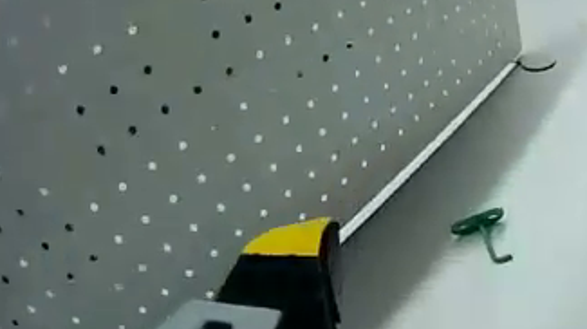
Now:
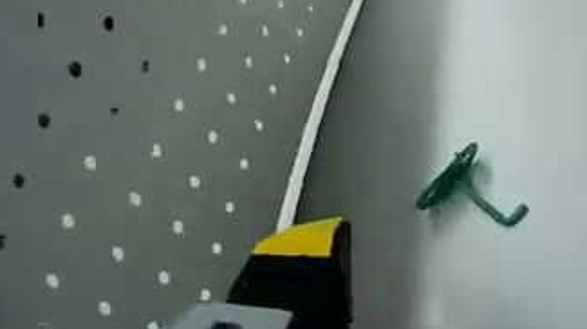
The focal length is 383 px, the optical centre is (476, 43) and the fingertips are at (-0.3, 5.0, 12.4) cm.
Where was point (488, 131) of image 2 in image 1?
[517, 209]
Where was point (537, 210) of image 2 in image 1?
[524, 262]
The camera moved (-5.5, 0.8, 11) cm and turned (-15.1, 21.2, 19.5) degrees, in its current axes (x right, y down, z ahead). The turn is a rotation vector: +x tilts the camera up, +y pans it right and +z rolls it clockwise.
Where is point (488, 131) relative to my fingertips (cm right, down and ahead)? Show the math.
In image 1: (517, 209)
Lens distortion: too large to triangulate
Depth by eye: about 21.3 cm
Right of the camera = (x - centre x) * depth / focal length = (488 - 476) * 21.3 / 383 = 0.7 cm
Down from the camera = (y - centre y) * depth / focal length = (131 - 43) * 21.3 / 383 = 4.9 cm
Offset = (right, down, depth) - fingertips = (0.7, 4.9, 21.3) - (-0.3, 5.0, 12.4) = (1.0, -0.1, 8.9) cm
Between the fingers? no
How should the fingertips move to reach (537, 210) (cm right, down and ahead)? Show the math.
In image 1: (524, 262)
Lens distortion: too large to triangulate
Depth by eye: about 17.2 cm
Right of the camera: about 2.9 cm
Down from the camera: about 8.1 cm
Offset = (right, down, depth) - fingertips = (2.9, 8.1, 17.2) - (-0.3, 5.0, 12.4) = (3.2, 3.1, 4.8) cm
Between the fingers? no
